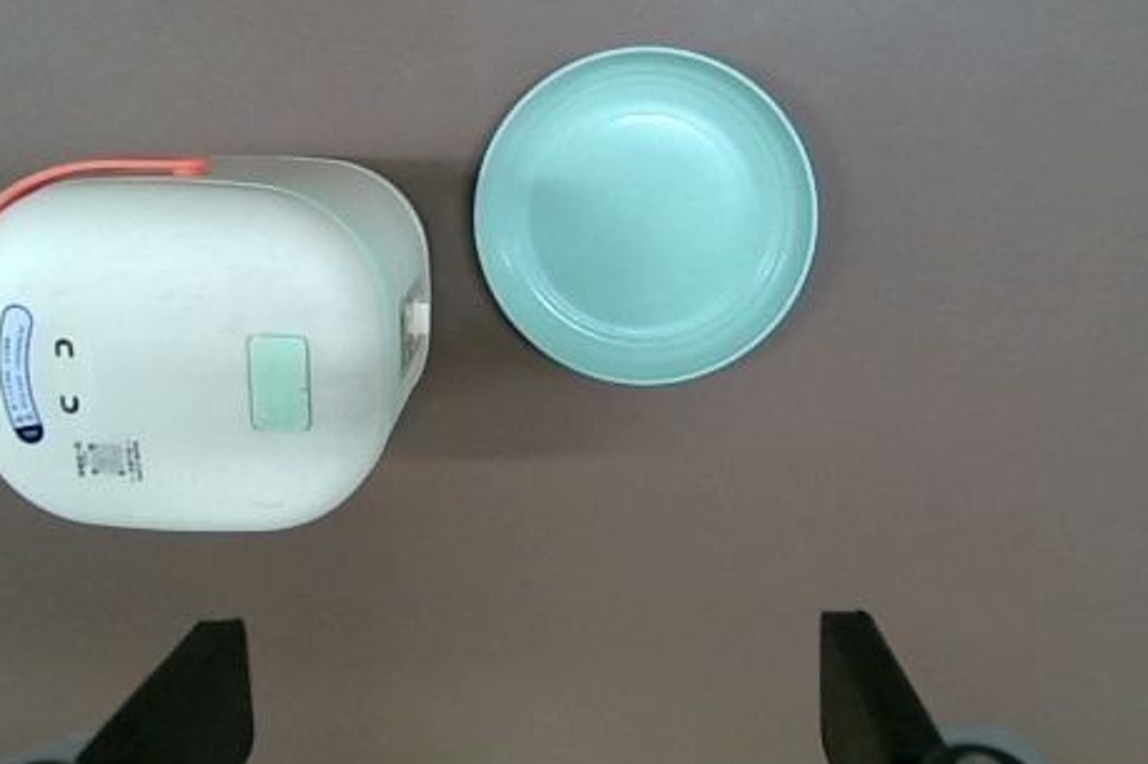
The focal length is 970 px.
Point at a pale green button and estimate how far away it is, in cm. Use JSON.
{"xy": [274, 384], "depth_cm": 41.8}
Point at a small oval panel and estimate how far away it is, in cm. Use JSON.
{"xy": [13, 374], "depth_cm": 41.9}
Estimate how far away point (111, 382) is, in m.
0.418
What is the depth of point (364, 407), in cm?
43.5
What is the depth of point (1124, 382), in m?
0.603
